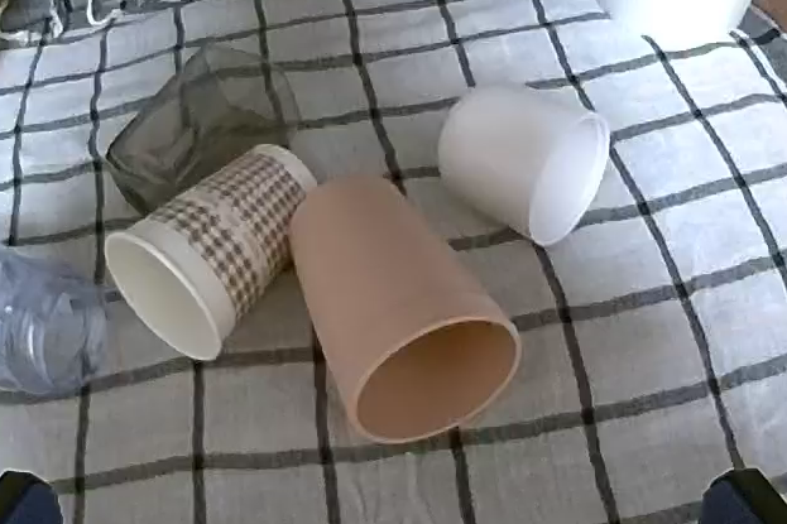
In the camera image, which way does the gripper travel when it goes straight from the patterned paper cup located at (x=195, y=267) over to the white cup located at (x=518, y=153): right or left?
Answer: Right.
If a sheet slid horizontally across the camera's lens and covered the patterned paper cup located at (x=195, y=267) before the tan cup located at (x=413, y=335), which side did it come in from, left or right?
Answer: Left.
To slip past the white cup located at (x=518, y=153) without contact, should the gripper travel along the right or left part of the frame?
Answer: Left.
